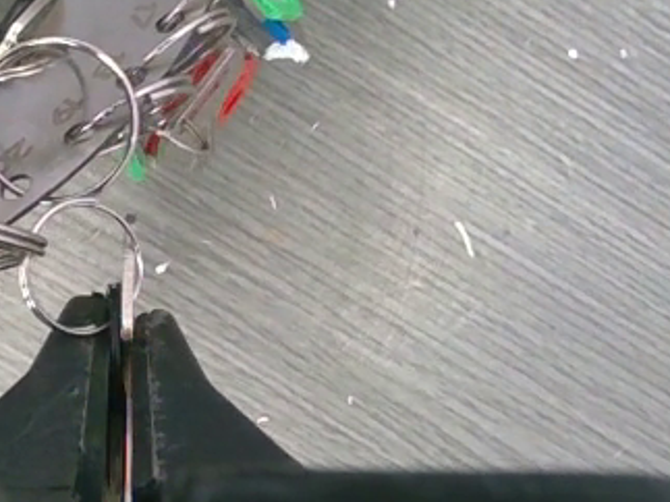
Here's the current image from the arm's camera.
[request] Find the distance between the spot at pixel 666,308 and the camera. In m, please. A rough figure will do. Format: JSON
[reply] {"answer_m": 0.25}
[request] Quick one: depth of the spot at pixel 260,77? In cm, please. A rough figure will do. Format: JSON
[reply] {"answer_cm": 22}
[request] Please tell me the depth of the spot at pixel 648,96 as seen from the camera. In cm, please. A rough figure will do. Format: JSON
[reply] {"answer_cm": 23}
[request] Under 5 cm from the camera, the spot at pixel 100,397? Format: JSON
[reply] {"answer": false}
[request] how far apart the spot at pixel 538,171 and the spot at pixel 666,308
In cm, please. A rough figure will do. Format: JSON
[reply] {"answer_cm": 5}
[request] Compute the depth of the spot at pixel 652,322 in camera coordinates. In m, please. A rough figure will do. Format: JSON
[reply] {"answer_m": 0.25}
